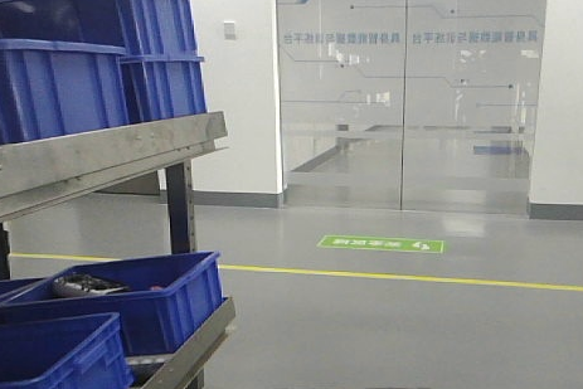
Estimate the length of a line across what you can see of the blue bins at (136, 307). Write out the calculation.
True size ≈ 56.3 cm
Edges: (5, 321), (223, 299)
Size in the image = sqrt((223 - 5)^2 + (321 - 299)^2) = 219 px
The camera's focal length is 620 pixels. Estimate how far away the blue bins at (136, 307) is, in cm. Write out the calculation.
Depth = focal length * true size / size in the image = 620 * 56.3 / 219 = 159.4 cm
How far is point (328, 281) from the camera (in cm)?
316.8
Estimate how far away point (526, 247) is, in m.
3.722
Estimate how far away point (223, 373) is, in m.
2.211
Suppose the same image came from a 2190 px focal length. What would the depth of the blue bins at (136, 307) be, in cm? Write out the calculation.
Depth = focal length * true size / size in the image = 2190 * 56.3 / 219 = 563.0 cm
